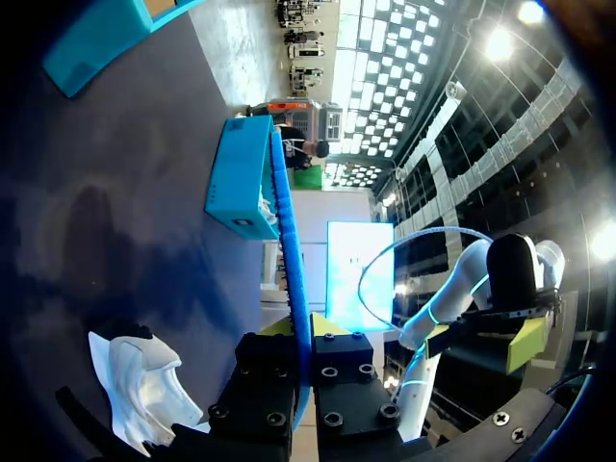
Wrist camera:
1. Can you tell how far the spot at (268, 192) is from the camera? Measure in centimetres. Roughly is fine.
Roughly 85 centimetres from the viewpoint.
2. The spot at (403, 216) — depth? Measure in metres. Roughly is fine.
Close to 7.20 metres.
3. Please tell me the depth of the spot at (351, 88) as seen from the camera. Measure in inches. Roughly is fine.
It's roughly 222 inches from the lens.
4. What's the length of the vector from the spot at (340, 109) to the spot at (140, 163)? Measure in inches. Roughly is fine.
Roughly 124 inches.
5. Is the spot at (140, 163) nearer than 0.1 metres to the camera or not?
nope
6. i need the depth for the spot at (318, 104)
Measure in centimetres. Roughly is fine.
Its depth is about 277 centimetres.
